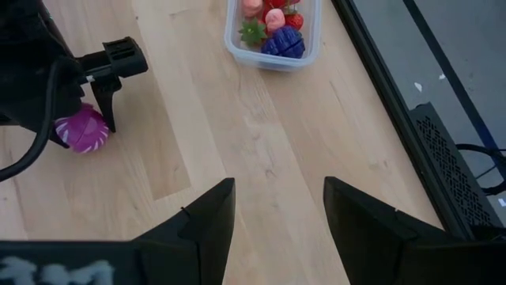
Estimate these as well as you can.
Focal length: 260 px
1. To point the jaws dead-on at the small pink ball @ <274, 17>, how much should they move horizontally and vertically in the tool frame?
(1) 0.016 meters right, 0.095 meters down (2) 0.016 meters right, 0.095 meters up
2
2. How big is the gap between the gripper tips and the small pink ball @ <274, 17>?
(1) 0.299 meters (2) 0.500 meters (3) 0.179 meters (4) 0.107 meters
1
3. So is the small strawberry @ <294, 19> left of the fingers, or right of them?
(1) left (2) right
2
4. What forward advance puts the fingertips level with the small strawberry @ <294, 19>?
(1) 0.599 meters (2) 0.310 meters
2
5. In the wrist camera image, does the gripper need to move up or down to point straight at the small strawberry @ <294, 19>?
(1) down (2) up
2
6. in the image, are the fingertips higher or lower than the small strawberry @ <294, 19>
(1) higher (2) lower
2
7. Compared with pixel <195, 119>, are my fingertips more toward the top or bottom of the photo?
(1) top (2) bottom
2
